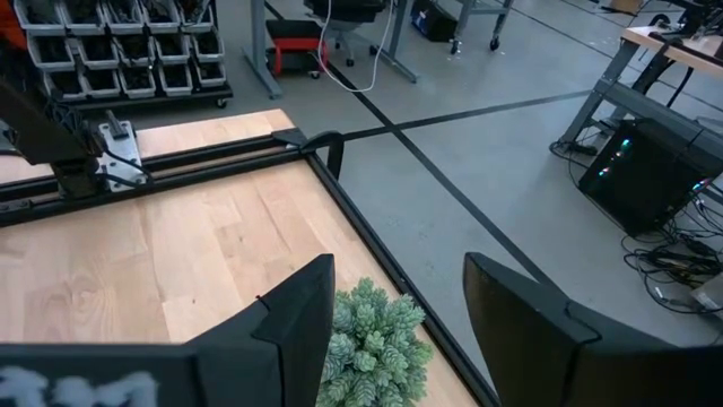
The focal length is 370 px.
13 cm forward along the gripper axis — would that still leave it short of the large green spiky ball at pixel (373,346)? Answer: yes
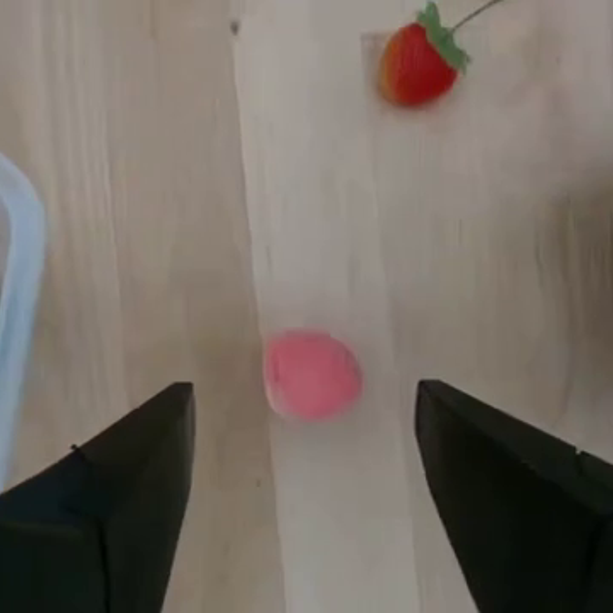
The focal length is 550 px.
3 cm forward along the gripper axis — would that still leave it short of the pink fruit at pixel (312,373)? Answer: yes
